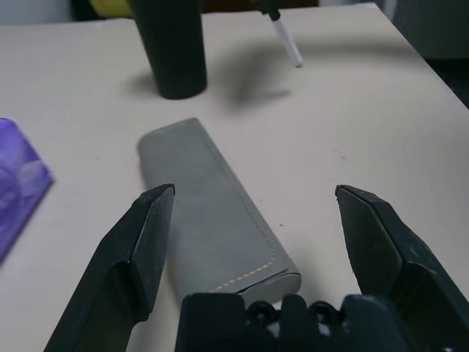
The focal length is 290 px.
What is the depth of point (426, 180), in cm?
20.0
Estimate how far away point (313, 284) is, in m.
0.152
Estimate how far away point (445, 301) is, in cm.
6.7
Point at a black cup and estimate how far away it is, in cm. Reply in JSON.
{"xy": [168, 23], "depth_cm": 27.2}
